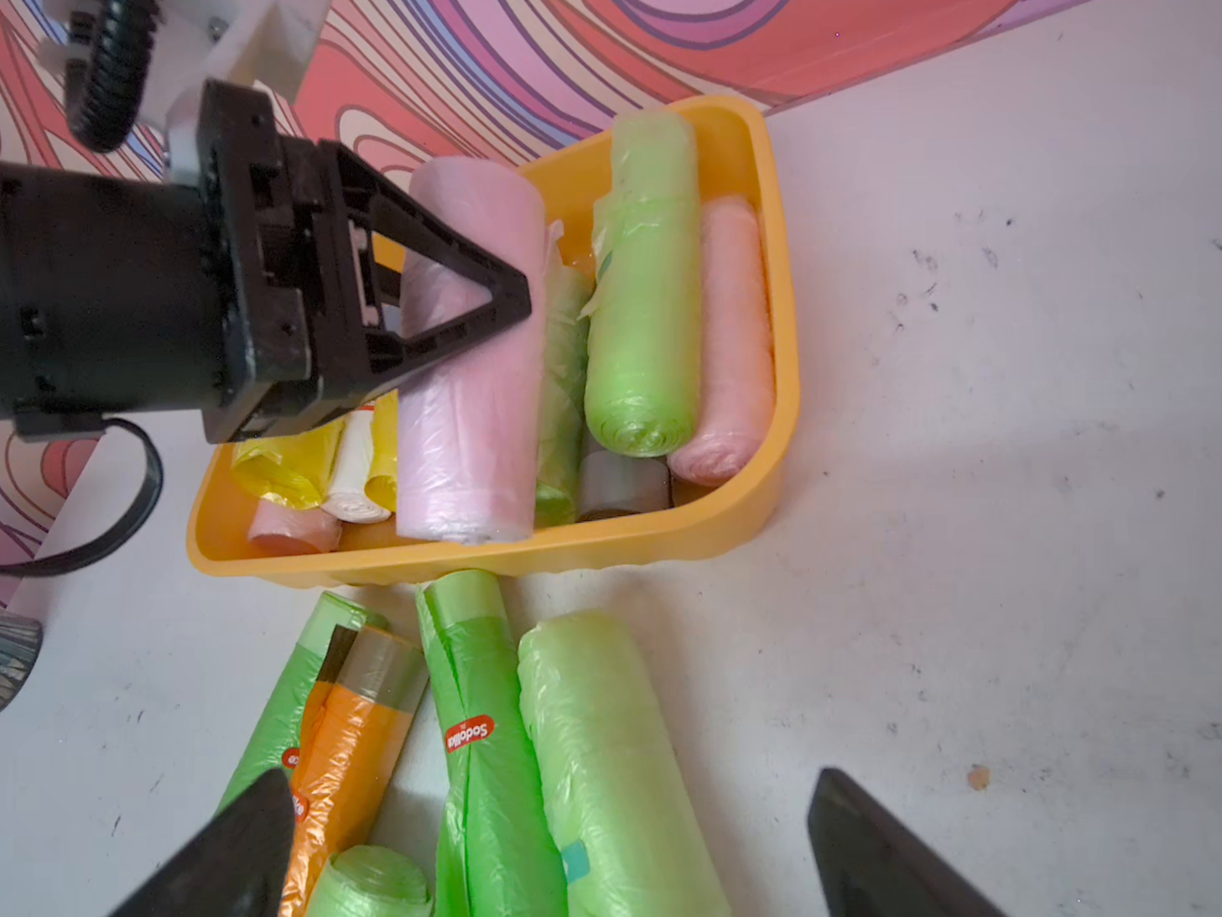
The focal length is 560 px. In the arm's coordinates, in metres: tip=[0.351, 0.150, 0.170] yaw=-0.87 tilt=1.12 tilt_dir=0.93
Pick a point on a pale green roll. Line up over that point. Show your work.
Pale green roll: pixel (652, 915)
Where the gripper would land: (715, 854)
Gap right in the image ≈ -0.018 m
Gap up in the image ≈ -0.017 m
Image right, in the arm's axes = (cos(yaw), sin(yaw)) = (cos(-0.87), sin(-0.87)) = (0.645, -0.764)
Image up, in the arm's axes = (-sin(yaw), cos(yaw)) = (0.764, 0.645)
Move = gap right × image right + gap up × image up = -0.018 × (0.645, -0.764) + (-0.017) × (0.764, 0.645) = (-0.025, 0.003) m
New position = tip + move = (0.351, 0.150) + (-0.025, 0.003) = (0.326, 0.153) m
Length of the move = √((-0.025)² + 0.003²) = 0.025 m
Lined up to begin with (within 0.02 m)? 0.025 ≥ 0.02, so no
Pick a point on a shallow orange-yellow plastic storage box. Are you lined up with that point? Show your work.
Shallow orange-yellow plastic storage box: pixel (719, 520)
Where the gripper would land: (715, 854)
Gap right in the image ≈ 0.025 m
Gap up in the image ≈ 0.094 m
Image right, in the arm's axes = (cos(yaw), sin(yaw)) = (cos(-0.87), sin(-0.87)) = (0.645, -0.764)
Image up, in the arm's axes = (-sin(yaw), cos(yaw)) = (0.764, 0.645)
Move = gap right × image right + gap up × image up = 0.025 × (0.645, -0.764) + 0.094 × (0.764, 0.645) = (0.088, 0.042) m
New position = tip + move = (0.351, 0.150) + (0.088, 0.042) = (0.439, 0.192) m
Length of the move = √(0.088² + 0.042²) = 0.098 m
Lined up (within 0.02 m)? 0.098 ≥ 0.02, so no
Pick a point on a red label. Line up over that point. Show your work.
Red label: pixel (472, 730)
Where the gripper would land: (715, 854)
Gap right in the image ≈ -0.092 m
Gap up in the image ≈ 0.042 m
Image right, in the arm's axes = (cos(yaw), sin(yaw)) = (cos(-0.87), sin(-0.87)) = (0.645, -0.764)
Image up, in the arm's axes = (-sin(yaw), cos(yaw)) = (0.764, 0.645)
Move = gap right × image right + gap up × image up = -0.092 × (0.645, -0.764) + 0.042 × (0.764, 0.645) = (-0.027, 0.097) m
New position = tip + move = (0.351, 0.150) + (-0.027, 0.097) = (0.324, 0.247) m
Length of the move = √((-0.027)² + 0.097²) = 0.101 m
Lined up to begin with (within 0.02 m)? 0.101 ≥ 0.02, so no
